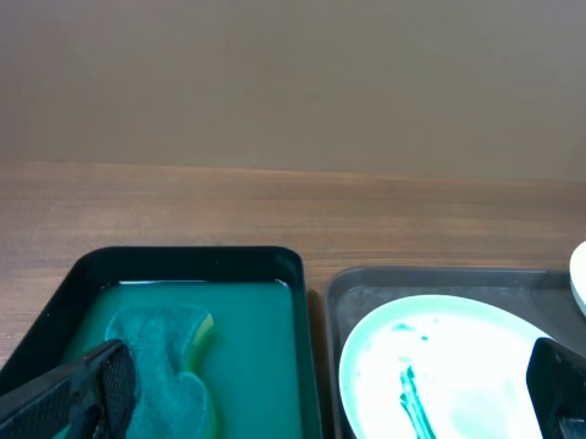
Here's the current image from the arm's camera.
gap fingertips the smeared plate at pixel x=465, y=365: 0.247m
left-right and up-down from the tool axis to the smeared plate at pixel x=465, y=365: right: 0.103m and down: 0.163m
